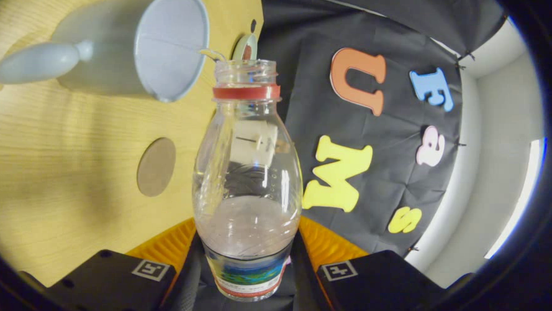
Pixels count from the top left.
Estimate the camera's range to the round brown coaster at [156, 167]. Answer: About 28.1 centimetres.
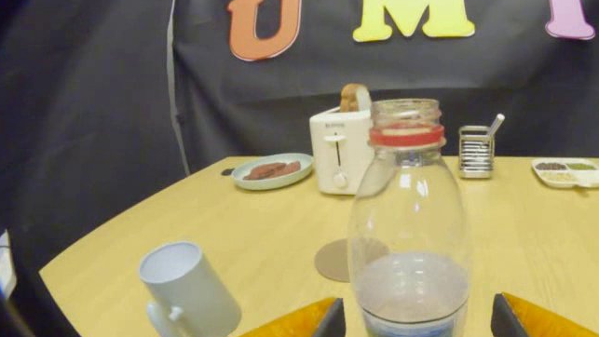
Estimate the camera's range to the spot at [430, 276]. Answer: About 12.1 centimetres.
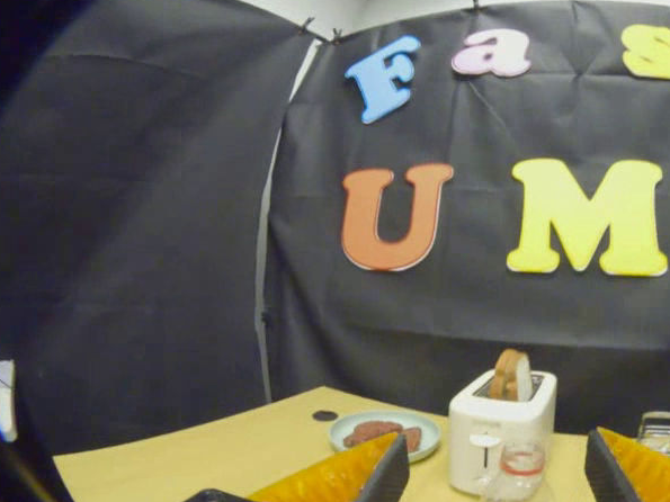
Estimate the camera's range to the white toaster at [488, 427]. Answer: About 37.1 centimetres.
